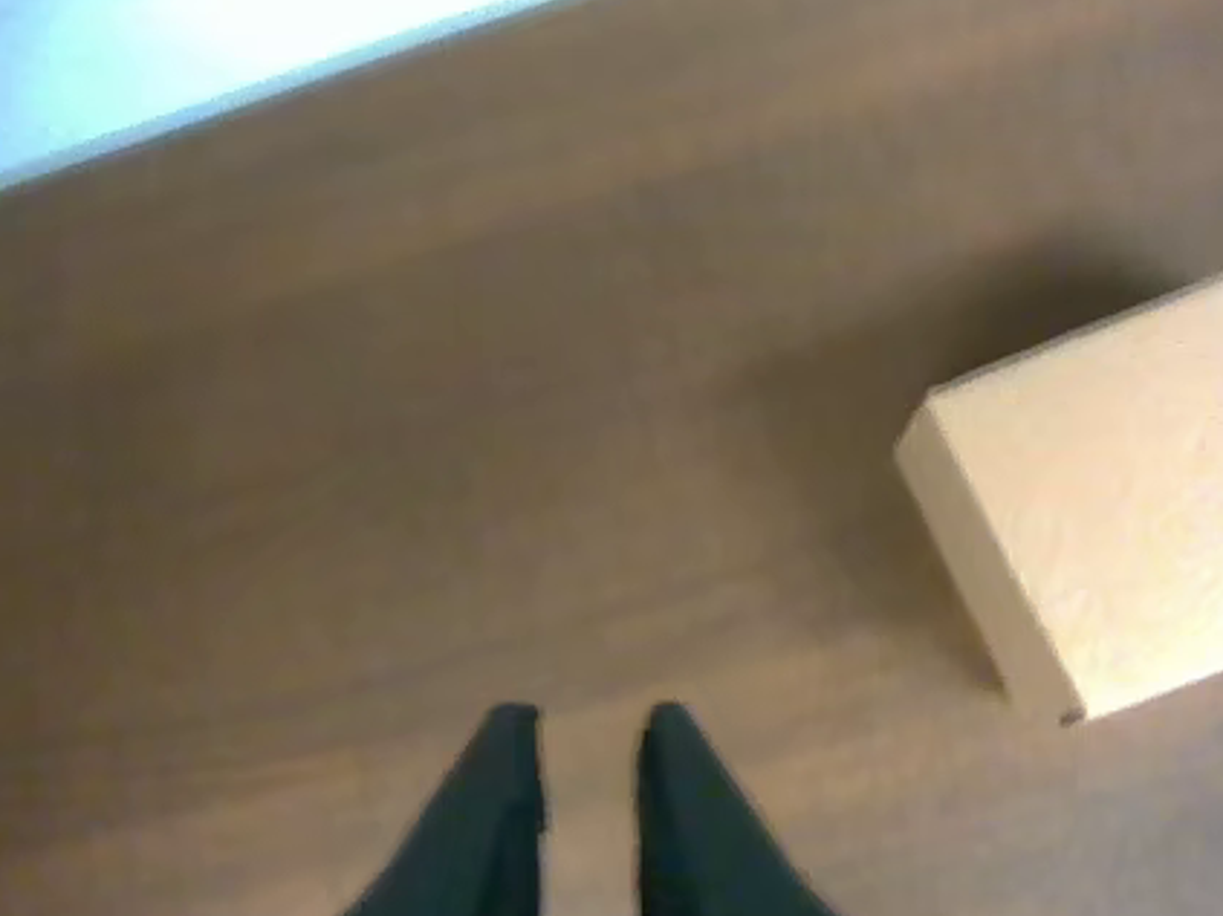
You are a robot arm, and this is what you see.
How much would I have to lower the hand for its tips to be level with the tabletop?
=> The tips are 15.2 in up.
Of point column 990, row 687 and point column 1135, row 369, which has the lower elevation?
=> It's point column 990, row 687.
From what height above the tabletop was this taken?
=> The camera is at 19.1 in.
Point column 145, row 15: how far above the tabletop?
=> It's 3.4 in up.
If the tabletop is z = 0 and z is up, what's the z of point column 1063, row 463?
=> Its height is 4.0 in.
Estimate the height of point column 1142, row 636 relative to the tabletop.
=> It's 4.1 in up.
